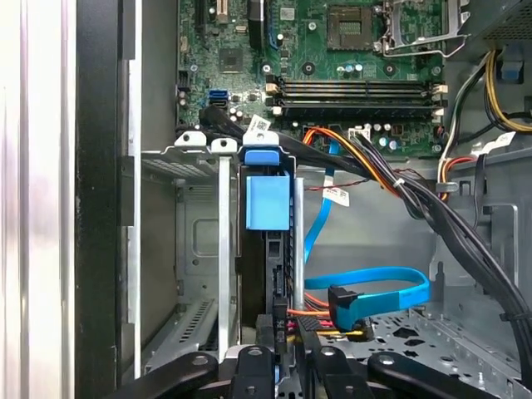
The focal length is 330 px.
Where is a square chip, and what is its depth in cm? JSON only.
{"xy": [350, 28], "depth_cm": 30.2}
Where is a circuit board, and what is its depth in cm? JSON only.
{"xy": [217, 58], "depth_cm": 30.1}
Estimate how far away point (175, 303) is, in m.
0.296
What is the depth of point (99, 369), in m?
0.143
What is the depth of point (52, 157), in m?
0.318
